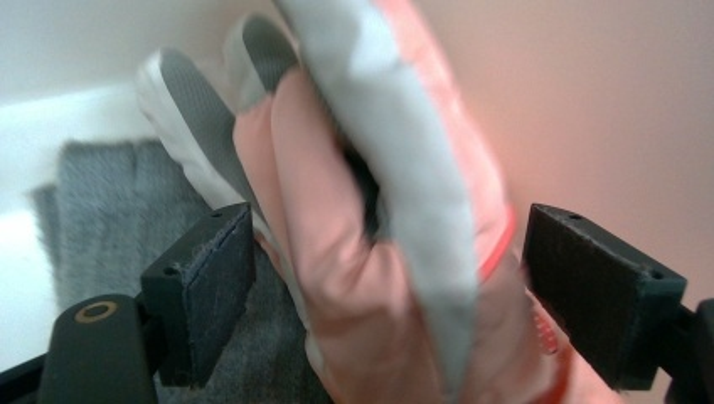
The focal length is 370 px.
the spot at (406, 334) camera depth (centimeters): 9.4
more distant of the spot at (689, 186) / the spot at (157, 37): spot at (689, 186)
est. distance the spot at (689, 186) to the spot at (495, 88) (centimeters): 18.6
dist the spot at (406, 334) to the spot at (169, 212) (centimeters): 12.0
the spot at (169, 212) vs the spot at (607, 194) farther: spot at (607, 194)
